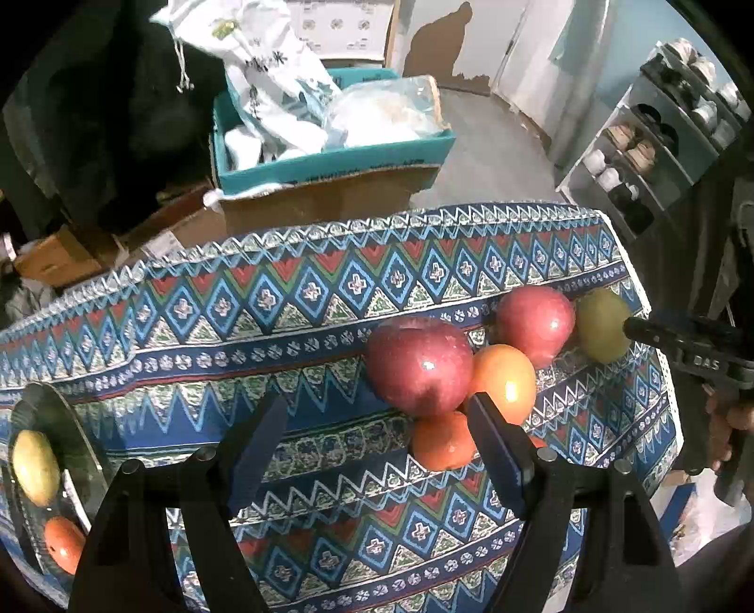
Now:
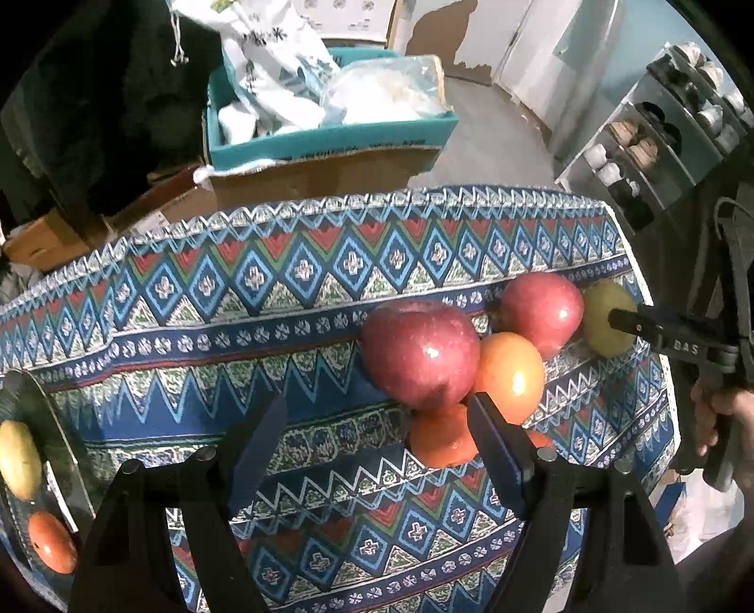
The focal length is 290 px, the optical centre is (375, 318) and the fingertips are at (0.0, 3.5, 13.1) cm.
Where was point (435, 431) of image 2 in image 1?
[433, 436]
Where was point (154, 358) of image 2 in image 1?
[175, 373]
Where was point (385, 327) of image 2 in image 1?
[386, 343]
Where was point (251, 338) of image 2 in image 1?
[265, 354]
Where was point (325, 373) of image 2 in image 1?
[333, 386]
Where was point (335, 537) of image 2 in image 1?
[344, 537]
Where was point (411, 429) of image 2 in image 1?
[413, 436]
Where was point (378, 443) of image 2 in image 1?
[383, 448]
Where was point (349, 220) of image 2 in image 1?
[352, 244]
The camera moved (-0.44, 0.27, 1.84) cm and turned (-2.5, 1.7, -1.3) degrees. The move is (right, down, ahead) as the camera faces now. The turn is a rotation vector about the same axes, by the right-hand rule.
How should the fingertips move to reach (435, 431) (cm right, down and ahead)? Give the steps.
Same point in image 1: (433, 436)
Lens distortion: small
Without the rotation = (433, 436) rotated by (2.5, -1.7, 1.3) degrees = (421, 422)
Disparity in x = 421 - 435 = -14 px
Pixels from centre = 421 - 375 = 46 px
Depth = (focal length * move right - pixels from centre * move ahead) / disparity = (290 * (-0.44) - 46 * 1.84) / (-14) = (-127.6 - 84.64) / (-14) = -212.24 / (-14) = 15.2 cm
Right of the camera: about 3.4 cm
Down from the camera: about 6.4 cm
From the fingertips = (right, down, depth) - fingertips = (3.4, 6.4, 15.2) - (0.0, 3.5, 13.1) = (3.4, 2.9, 2.1) cm
Is that point where the fingertips would close? no
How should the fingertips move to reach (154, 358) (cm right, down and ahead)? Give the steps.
Same point in image 1: (175, 373)
Lens distortion: too large to triangulate
Estimated depth: about 14.8 cm
Right of the camera: about -14.5 cm
Down from the camera: about 2.7 cm
From the fingertips = (right, down, depth) - fingertips = (-14.5, 2.7, 14.8) - (0.0, 3.5, 13.1) = (-14.5, -0.8, 1.7) cm
Is that point where the fingertips would close? no
